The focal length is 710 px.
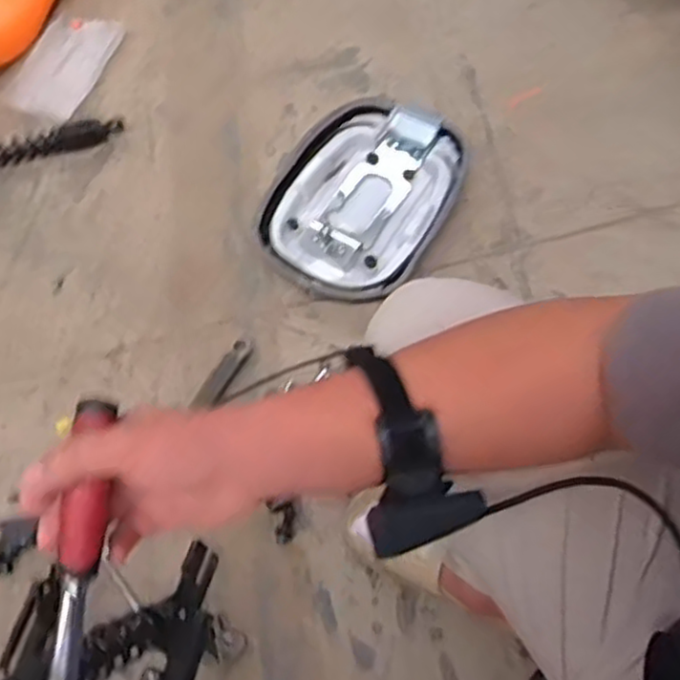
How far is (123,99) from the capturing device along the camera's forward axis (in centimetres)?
125.5

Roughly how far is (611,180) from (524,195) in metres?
0.14

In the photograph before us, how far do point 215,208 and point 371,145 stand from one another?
0.912ft

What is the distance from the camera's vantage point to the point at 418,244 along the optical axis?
3.567 ft

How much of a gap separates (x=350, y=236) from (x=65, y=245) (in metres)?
0.46

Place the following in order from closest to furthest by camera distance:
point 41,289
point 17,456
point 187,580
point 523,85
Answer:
1. point 187,580
2. point 17,456
3. point 41,289
4. point 523,85

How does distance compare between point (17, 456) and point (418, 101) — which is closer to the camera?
point (17, 456)

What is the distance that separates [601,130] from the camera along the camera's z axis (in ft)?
3.92

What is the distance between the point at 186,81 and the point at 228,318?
1.546ft

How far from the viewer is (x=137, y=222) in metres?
1.16

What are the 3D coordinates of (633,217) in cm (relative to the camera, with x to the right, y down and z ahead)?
(45.4, -19.0, 110.2)

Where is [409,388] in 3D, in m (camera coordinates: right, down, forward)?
(0.041, 0.028, 0.420)

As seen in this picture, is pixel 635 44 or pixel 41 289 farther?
pixel 635 44

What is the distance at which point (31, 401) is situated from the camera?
102.9 cm

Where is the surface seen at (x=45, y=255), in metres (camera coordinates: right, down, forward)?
(-0.474, -0.136, 1.146)

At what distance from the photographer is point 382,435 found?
41.6 centimetres

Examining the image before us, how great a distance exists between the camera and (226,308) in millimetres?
1082

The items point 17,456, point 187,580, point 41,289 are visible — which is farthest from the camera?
point 41,289

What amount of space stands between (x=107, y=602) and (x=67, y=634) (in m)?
0.55

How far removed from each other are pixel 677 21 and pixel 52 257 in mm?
1143

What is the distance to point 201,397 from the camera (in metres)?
0.98

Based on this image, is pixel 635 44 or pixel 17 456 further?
pixel 635 44

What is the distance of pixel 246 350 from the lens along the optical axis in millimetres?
1034
